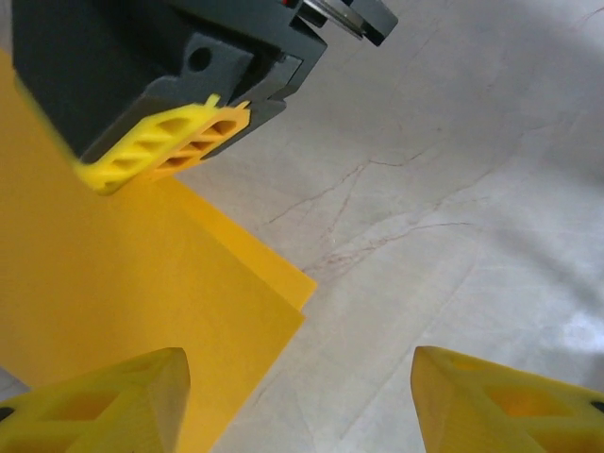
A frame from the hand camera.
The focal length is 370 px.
What left/right and up/down correction puts the yellow sheet at (x=133, y=273) dead ahead of the jaws? Use cm.
left by 5cm / up by 1cm
